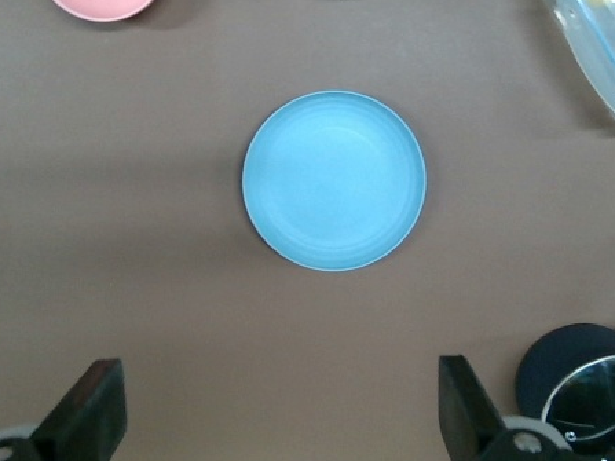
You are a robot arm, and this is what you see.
**how far forward along the gripper's axis is the blue plate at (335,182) relative to the finger tips
I need it in cm.**
43.7 centimetres

**Test item: indicate whether the blue plate is located left or right of the gripper.**
Right

